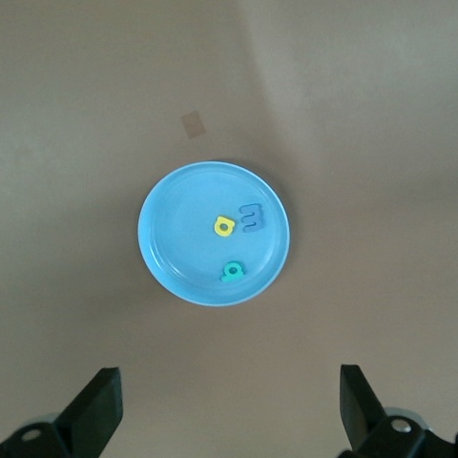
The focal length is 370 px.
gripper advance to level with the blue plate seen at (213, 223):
340 mm
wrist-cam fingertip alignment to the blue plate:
48 mm left; 45 mm up
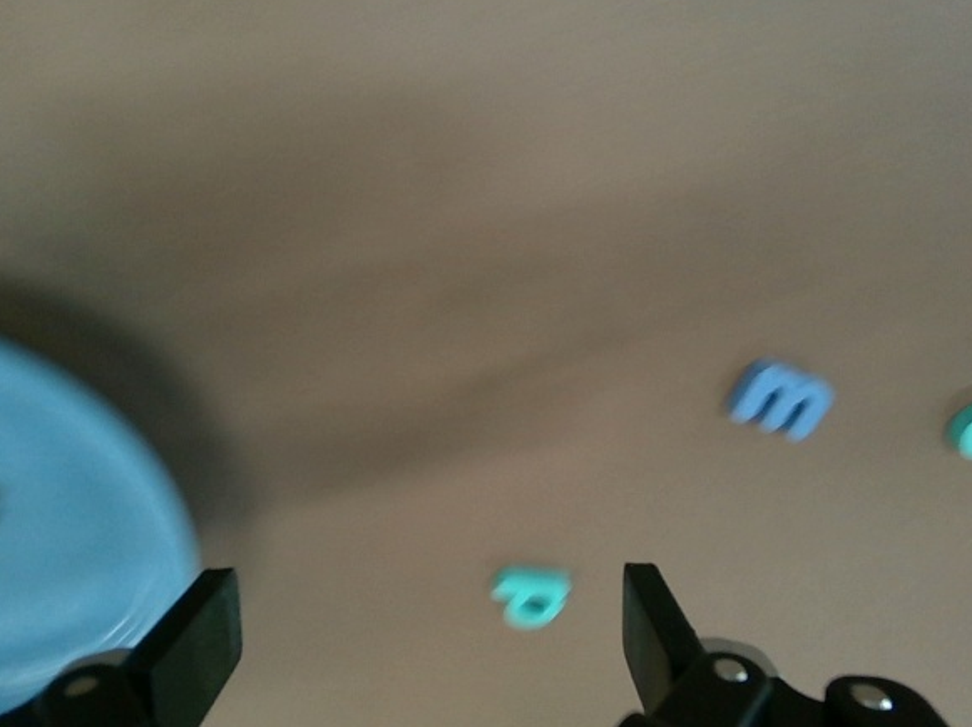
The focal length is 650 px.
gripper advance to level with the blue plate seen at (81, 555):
80 mm
